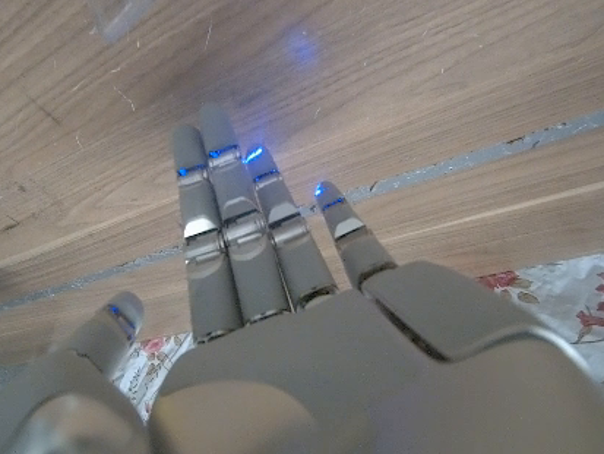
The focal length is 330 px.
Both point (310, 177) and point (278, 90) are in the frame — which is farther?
point (310, 177)

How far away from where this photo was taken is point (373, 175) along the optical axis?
1.005 feet

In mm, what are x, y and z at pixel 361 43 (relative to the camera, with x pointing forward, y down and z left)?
(207, -102, -34)

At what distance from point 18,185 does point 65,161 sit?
0.061 metres

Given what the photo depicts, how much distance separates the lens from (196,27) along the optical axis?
7.23 inches

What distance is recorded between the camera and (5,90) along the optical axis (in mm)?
192

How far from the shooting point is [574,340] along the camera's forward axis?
431 millimetres

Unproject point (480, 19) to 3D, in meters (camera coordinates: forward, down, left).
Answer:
(0.208, -0.110, -0.101)

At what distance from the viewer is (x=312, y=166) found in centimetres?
28.7

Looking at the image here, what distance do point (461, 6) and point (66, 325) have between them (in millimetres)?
680

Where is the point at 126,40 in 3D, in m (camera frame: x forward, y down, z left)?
(0.182, -0.101, 0.104)

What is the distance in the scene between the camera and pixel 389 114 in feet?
0.836

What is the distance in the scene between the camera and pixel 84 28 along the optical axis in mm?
173

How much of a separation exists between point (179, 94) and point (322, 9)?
0.335ft

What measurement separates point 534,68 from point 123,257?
0.413 meters

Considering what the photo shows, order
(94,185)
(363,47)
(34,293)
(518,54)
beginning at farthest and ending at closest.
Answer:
(34,293) → (94,185) → (518,54) → (363,47)

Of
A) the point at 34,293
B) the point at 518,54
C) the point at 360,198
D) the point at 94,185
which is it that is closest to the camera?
the point at 518,54

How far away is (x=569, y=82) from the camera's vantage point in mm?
253

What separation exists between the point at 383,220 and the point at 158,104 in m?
0.249

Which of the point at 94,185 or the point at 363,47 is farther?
the point at 94,185

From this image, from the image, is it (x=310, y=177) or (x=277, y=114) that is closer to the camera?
(x=277, y=114)

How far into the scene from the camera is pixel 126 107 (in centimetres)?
21.7

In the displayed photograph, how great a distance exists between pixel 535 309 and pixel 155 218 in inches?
19.06
